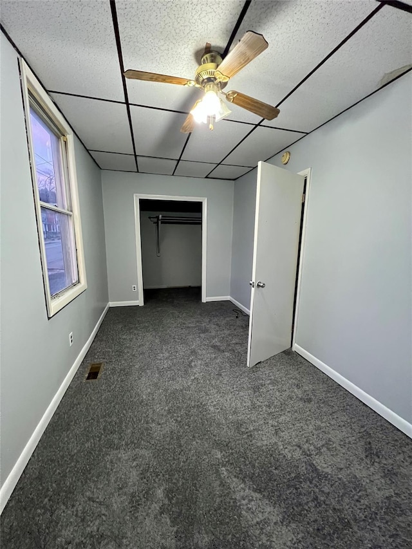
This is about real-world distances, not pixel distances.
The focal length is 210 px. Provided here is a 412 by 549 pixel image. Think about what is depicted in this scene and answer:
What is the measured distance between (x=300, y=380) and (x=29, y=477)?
211 cm

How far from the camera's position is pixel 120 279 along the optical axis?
3.96m

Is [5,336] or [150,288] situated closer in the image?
[5,336]

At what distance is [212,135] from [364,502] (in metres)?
3.08

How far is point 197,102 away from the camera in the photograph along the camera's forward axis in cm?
135

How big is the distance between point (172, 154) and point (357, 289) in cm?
270

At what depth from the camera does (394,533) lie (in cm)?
99

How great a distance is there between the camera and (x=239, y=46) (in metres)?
0.95

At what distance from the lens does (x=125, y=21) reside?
3.55 feet

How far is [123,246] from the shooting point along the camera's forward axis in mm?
3867

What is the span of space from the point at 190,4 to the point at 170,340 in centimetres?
283

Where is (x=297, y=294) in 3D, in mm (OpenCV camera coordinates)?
(1091, 237, 2480)

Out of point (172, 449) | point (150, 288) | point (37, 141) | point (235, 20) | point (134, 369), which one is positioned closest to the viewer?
point (235, 20)

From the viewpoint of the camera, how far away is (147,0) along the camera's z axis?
3.23ft

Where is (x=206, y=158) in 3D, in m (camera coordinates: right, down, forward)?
(0.00, -1.65, 2.95)

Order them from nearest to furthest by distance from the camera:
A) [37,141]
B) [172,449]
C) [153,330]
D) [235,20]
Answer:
[235,20] < [172,449] < [37,141] < [153,330]

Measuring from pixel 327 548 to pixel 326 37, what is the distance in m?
2.57

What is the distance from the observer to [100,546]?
0.92m

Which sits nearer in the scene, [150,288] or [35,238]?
[35,238]

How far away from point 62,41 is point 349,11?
1550 millimetres

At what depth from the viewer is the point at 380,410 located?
5.40 ft

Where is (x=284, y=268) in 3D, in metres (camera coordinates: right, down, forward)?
(0.88, -0.07, 2.35)

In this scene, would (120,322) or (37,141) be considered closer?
(37,141)
